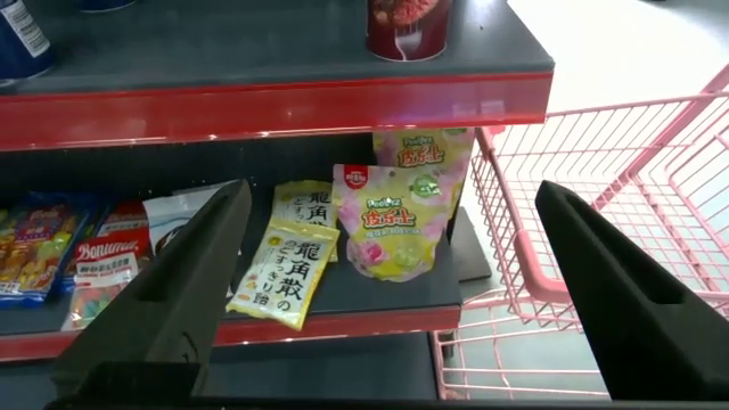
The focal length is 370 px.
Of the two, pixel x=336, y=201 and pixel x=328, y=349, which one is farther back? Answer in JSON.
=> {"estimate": "pixel x=328, y=349"}
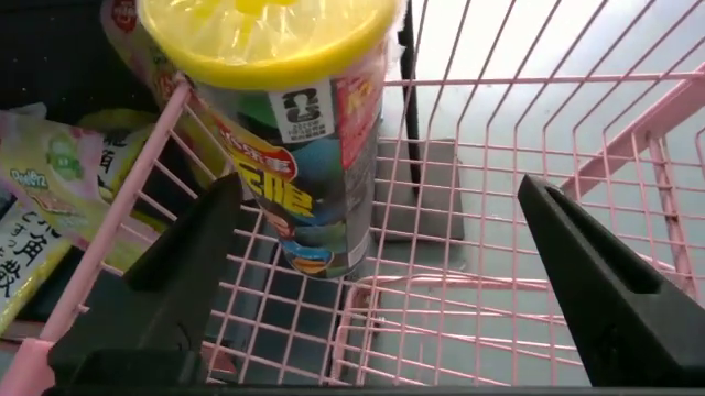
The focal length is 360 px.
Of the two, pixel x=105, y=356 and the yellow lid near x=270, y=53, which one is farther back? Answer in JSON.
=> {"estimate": "yellow lid near x=270, y=53"}
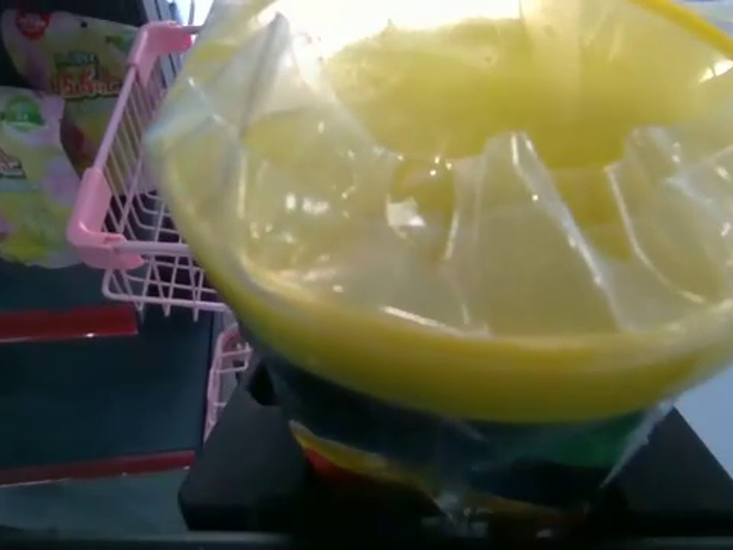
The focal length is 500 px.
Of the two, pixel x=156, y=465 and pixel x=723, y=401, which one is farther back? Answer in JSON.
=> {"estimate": "pixel x=723, y=401"}
